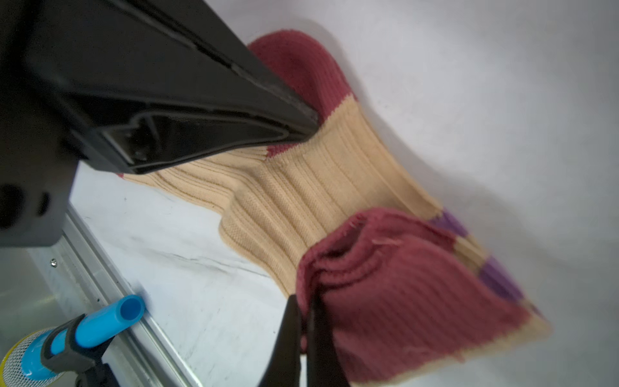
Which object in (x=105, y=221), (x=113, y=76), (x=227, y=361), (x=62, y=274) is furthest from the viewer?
(x=62, y=274)

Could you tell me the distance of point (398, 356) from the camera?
77 mm

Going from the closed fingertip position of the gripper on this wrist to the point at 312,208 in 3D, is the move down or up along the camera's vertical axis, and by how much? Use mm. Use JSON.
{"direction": "up", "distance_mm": 39}

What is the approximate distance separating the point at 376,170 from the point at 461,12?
0.060m

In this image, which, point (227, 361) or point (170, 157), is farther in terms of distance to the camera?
point (227, 361)

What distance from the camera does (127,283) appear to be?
0.194m

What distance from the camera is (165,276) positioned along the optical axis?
0.169 metres

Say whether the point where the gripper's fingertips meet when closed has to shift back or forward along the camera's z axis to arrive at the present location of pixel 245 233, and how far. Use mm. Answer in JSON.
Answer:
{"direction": "forward", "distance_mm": 21}

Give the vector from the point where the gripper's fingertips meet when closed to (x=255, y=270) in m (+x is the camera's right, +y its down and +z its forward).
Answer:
(-0.027, -0.001, 0.037)

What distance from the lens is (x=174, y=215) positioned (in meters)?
0.156

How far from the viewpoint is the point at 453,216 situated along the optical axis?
85mm

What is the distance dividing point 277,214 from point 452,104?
85mm

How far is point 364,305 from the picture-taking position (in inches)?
3.05

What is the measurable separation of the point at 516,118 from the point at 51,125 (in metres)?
0.134

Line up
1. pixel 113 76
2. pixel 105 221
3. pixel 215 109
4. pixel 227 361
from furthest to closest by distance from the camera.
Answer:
1. pixel 105 221
2. pixel 227 361
3. pixel 215 109
4. pixel 113 76

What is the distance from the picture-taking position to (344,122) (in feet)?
0.301

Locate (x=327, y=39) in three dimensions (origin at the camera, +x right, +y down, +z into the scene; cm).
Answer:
(1.2, -6.1, 9.8)

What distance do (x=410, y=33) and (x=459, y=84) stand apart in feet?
0.087

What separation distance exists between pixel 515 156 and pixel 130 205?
0.241 meters

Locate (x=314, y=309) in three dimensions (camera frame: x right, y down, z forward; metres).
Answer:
(0.005, 0.044, 0.081)

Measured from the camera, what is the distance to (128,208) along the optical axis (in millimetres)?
180

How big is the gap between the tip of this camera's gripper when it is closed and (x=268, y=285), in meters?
0.040

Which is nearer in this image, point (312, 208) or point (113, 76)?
point (113, 76)

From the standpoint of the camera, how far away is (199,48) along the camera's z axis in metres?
0.062

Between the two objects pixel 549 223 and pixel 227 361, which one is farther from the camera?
pixel 227 361

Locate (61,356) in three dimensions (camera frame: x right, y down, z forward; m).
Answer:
(-0.201, 0.136, 0.181)

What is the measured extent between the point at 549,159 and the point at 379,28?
7.5 centimetres
